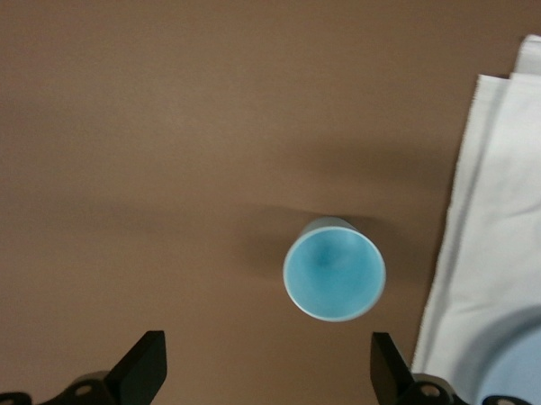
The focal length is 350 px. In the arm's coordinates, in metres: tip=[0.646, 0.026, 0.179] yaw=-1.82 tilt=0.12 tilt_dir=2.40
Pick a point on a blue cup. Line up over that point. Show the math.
Blue cup: pixel (334, 267)
Going straight down, the gripper lands at: (285, 267)
Gap right in the image ≈ 0.044 m
Gap up in the image ≈ -0.022 m
Image right, in the arm's axes = (cos(yaw), sin(yaw)) = (cos(-1.82), sin(-1.82)) = (-0.247, -0.969)
Image up, in the arm's axes = (-sin(yaw), cos(yaw)) = (0.969, -0.247)
Move = gap right × image right + gap up × image up = 0.044 × (-0.247, -0.969) + (-0.022) × (0.969, -0.247) = (-0.032, -0.037) m
New position = tip + move = (0.646, 0.026) + (-0.032, -0.037) = (0.614, -0.011) m
Distance to move = √((-0.032)² + (-0.037)²) = 0.049 m
Lined up before moving (within 0.02 m)? 0.049 ≥ 0.02, so no
